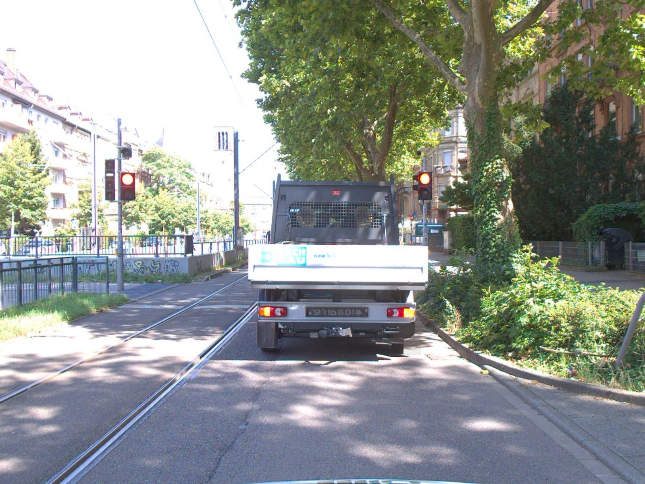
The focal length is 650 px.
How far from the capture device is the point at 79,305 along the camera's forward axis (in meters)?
12.8

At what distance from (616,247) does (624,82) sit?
11.1 m

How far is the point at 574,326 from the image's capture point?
23.2 ft

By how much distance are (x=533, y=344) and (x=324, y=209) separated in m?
3.79

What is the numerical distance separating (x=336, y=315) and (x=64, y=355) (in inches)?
142

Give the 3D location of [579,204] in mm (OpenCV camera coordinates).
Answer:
(10447, -1451, 26236)

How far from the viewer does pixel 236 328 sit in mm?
10748

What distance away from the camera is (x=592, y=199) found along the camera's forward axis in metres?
28.0

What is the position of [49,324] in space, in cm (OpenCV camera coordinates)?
(-451, 130, 1085)

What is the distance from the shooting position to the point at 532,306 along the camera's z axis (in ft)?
25.3

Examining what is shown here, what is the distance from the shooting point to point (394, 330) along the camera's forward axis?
838 cm

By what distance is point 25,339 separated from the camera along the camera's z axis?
9743 millimetres

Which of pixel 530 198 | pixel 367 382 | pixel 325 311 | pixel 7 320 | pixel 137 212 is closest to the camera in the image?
pixel 367 382

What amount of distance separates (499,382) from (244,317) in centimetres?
639

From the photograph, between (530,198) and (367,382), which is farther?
(530,198)

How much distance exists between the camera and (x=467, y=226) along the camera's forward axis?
40.3 metres

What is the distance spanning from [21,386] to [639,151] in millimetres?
30719

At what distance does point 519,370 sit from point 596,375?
90cm

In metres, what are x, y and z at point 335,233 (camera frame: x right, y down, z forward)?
(0.19, -0.12, 9.93)

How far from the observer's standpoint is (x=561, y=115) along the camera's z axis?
27.5 meters

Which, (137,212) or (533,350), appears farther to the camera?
(137,212)

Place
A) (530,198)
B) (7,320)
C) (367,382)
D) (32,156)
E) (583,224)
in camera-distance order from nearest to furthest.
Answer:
(367,382) < (7,320) < (583,224) < (530,198) < (32,156)

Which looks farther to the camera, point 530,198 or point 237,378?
point 530,198
